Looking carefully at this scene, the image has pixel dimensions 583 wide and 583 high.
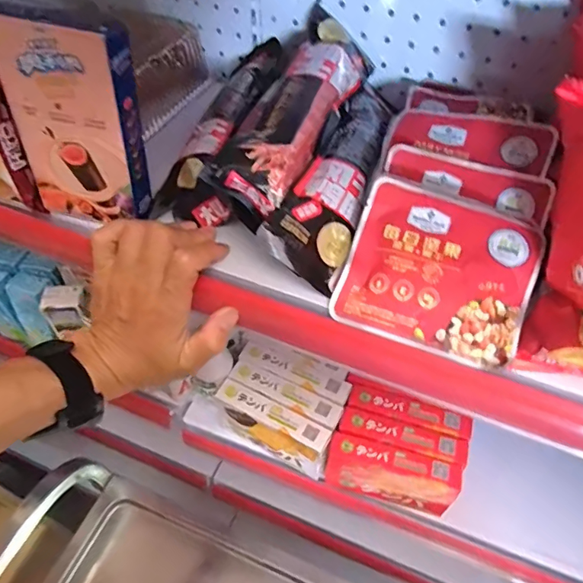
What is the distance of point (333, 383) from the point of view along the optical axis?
1.903ft

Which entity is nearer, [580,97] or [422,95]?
[580,97]

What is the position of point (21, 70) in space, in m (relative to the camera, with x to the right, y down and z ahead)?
(-0.181, -0.148, 0.327)

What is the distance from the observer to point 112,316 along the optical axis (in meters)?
0.38

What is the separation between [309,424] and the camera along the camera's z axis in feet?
1.77

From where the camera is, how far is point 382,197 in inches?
14.39

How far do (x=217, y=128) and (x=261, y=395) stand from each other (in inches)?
12.03

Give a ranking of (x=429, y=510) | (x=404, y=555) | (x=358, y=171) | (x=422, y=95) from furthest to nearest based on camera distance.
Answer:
(x=404, y=555), (x=429, y=510), (x=422, y=95), (x=358, y=171)

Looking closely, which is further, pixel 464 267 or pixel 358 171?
pixel 358 171

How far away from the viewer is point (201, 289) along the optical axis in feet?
1.22

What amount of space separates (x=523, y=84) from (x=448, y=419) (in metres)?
0.37

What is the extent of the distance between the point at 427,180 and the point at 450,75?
16.5cm

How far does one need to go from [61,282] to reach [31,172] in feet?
0.97

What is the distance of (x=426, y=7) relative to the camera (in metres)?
0.45

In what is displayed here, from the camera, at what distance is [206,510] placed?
3.357ft

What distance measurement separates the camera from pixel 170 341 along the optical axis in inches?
14.56

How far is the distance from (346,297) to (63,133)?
0.788 ft

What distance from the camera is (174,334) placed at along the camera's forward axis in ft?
1.21

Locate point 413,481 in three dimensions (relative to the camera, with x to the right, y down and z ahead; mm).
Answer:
(136, 212, 519)

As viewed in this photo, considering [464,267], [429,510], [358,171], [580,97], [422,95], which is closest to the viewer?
[580,97]

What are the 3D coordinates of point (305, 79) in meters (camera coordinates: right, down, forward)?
(0.012, -0.181, 0.411)

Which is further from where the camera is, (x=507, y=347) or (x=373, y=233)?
(x=373, y=233)

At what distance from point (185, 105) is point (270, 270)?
0.26 m
